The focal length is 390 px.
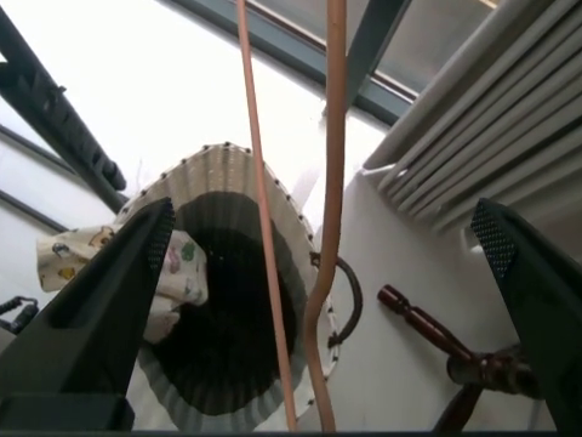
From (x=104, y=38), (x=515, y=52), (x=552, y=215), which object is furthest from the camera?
(x=104, y=38)

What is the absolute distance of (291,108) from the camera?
119.2 centimetres

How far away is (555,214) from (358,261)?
0.469 m

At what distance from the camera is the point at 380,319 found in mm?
1046

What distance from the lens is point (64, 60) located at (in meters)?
1.120

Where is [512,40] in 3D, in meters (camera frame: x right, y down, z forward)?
(0.339, -0.272, 0.596)

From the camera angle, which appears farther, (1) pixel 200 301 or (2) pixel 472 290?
(2) pixel 472 290

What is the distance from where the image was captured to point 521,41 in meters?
0.570

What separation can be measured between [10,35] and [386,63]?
0.995 m

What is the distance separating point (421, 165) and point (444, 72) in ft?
0.840

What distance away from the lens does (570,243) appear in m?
0.957

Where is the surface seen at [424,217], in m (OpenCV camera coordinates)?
(0.384, -0.002, 1.124)

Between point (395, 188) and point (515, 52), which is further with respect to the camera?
point (395, 188)

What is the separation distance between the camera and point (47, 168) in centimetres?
103.1

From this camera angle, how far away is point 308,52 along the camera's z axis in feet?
3.889

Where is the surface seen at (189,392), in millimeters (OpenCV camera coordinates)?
(-212, 364, 817)

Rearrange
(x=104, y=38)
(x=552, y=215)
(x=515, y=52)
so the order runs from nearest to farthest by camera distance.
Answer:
(x=515, y=52), (x=552, y=215), (x=104, y=38)

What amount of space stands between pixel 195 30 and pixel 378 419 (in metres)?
1.229

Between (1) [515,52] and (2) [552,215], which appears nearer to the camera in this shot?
(1) [515,52]

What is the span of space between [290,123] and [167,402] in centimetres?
81.1

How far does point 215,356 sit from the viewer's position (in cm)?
89.4

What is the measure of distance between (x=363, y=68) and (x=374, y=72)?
23.2 cm

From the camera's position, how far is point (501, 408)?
41.89 inches
